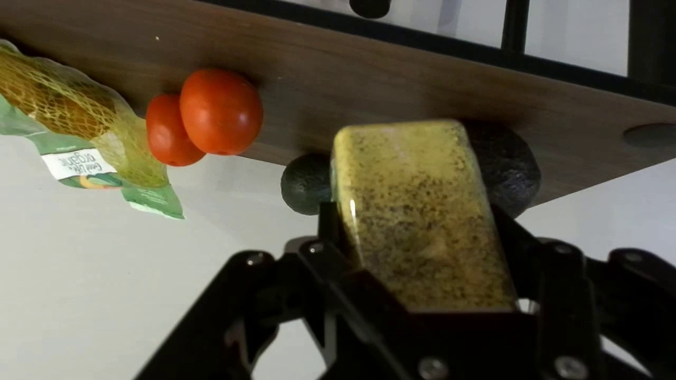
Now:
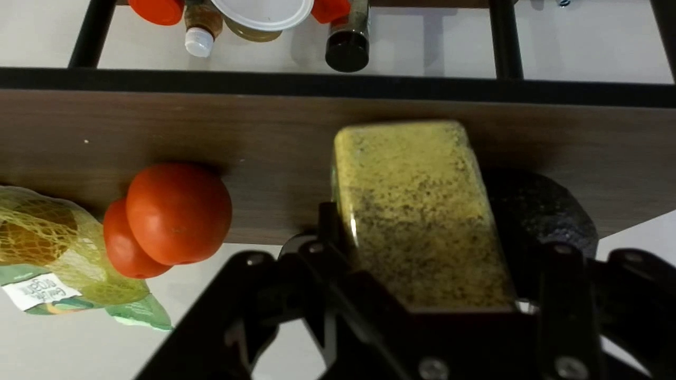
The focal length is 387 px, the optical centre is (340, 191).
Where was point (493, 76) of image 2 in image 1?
[498, 45]
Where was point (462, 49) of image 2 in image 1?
[476, 16]
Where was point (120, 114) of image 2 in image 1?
[197, 21]
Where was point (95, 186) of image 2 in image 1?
[144, 79]
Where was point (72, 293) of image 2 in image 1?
[108, 170]
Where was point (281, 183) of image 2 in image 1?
[304, 104]
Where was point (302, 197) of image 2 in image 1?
[317, 120]
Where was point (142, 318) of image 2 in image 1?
[156, 206]
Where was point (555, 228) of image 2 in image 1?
[510, 169]
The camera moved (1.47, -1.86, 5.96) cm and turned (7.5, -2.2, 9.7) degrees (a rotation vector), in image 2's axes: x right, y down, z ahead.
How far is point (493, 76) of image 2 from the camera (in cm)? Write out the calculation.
Match in image 1: (498, 45)
Lens distortion: small
Without the rotation = (498, 45) rotated by (-7.5, 2.2, -9.7) degrees = (486, 74)
Shift in x = 486 − 493 = -7 px, too small to triangulate
Estimated depth ≈ 63.9 cm
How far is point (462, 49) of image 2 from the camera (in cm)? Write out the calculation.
Match in image 1: (476, 16)
Lens distortion: small
Without the rotation = (476, 16) rotated by (-7.5, 2.2, -9.7) degrees = (459, 52)
Shift in x = 459 − 462 = -3 px, too small to triangulate
Estimated depth ≈ 65.2 cm
